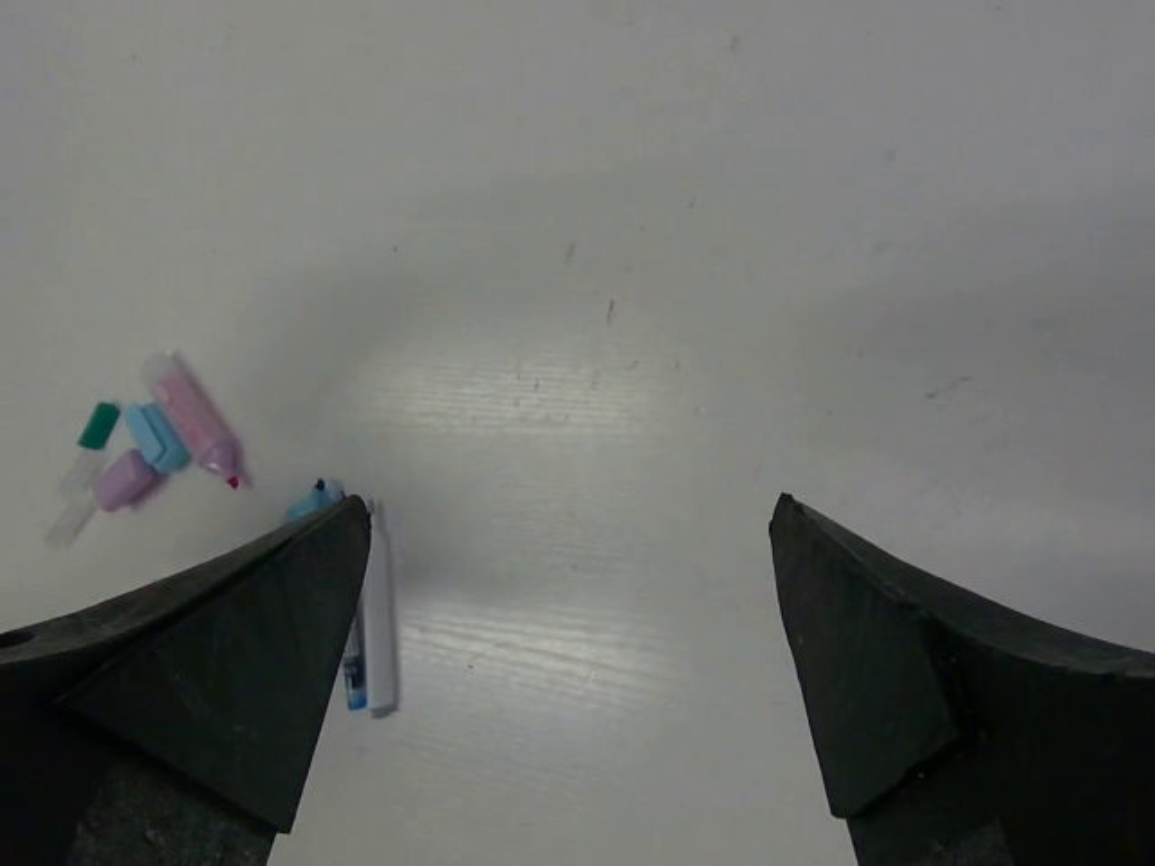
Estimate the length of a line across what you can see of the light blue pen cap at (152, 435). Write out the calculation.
True size ≈ 4.7 cm
Opposite edges: (132, 405), (175, 469)
Size in the image = √((175 - 132)² + (469 - 405)²) = 77 px
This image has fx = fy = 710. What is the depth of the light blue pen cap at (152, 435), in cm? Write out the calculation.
Depth = focal length · true size / size in the image = 710 · 4.7 / 77 = 43.3 cm
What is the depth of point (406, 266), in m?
0.378
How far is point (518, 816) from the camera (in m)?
0.342
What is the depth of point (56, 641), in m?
0.076
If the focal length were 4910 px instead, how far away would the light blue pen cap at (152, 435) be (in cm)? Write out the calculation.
Depth = focal length · true size / size in the image = 4910 · 4.7 / 77 = 299.7 cm
